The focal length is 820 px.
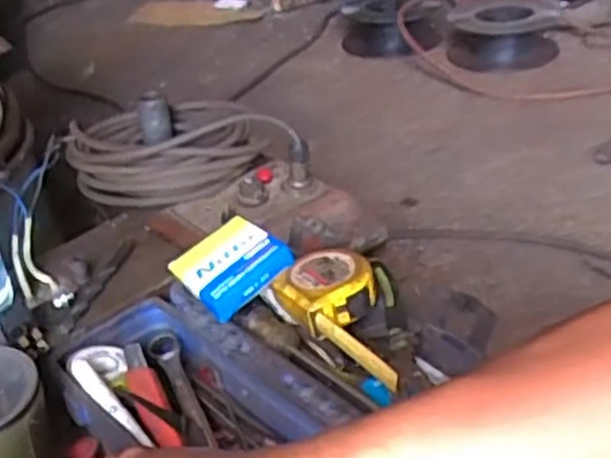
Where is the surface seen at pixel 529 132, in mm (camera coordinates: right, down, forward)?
(436, -187, 1642)

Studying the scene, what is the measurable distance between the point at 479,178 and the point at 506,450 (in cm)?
121.8

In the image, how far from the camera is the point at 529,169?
1533 mm

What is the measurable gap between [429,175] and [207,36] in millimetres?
928

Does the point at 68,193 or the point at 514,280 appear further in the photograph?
the point at 514,280

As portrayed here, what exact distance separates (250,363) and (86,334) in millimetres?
138

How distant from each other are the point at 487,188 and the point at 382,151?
21.5cm

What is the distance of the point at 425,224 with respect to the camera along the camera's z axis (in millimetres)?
1375

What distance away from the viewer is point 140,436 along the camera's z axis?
0.57 m

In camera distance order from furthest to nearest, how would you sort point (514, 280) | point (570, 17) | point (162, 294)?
point (570, 17), point (514, 280), point (162, 294)

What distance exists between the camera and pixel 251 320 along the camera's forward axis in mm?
651

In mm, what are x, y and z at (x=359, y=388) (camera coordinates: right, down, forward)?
(39, 116, 596)

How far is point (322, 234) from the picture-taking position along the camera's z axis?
71.0 cm

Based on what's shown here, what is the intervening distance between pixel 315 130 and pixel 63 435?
1.14 meters

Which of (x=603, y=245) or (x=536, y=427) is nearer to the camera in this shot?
(x=536, y=427)

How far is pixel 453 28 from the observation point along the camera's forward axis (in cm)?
191.4

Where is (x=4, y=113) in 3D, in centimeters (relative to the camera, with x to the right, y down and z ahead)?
(-31.7, -12.2, 83.9)

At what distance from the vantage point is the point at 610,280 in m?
1.24

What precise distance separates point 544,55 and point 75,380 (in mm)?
1543

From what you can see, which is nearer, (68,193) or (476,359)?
(476,359)

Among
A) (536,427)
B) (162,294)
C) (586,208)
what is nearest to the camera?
(536,427)

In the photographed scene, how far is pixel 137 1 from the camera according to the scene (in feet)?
8.05

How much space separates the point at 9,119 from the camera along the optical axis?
847 millimetres
